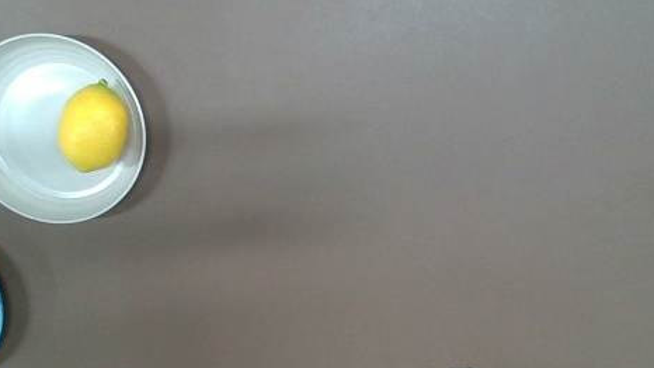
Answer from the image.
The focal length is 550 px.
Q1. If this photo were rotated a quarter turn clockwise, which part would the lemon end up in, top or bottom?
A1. top

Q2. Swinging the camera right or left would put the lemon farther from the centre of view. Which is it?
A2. right

